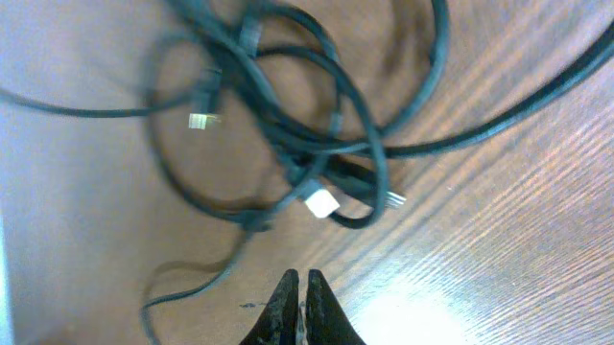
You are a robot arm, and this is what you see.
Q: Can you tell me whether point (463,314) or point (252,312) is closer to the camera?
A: point (463,314)
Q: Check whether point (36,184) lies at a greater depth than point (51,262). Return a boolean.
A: false
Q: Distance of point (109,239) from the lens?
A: approximately 334 millimeters
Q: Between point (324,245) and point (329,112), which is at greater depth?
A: point (324,245)
